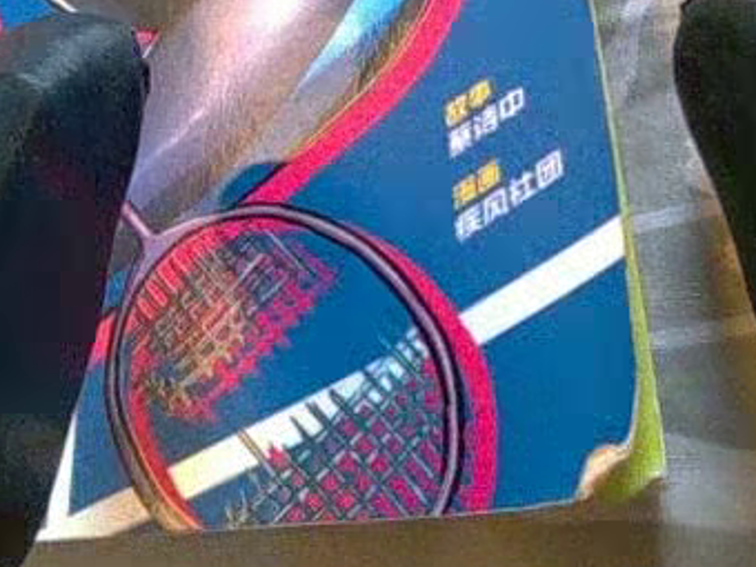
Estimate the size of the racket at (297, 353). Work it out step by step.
Actual size ~ 3.5 cm
Opposite edges: (295, 209), (300, 520)
Size in pixels = sqrt((300 - 295)**2 + (520 - 209)**2) = 311 px
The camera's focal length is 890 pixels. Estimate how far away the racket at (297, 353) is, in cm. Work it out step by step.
Distance from the camera = focal length * actual size / size in pixels = 890 * 3.5 / 311 = 10.0 cm
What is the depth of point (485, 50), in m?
0.10
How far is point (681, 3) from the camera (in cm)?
10.3
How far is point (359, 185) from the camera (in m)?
0.10
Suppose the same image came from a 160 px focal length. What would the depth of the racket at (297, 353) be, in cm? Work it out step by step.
Distance from the camera = focal length * actual size / size in pixels = 160 * 3.5 / 311 = 1.8 cm
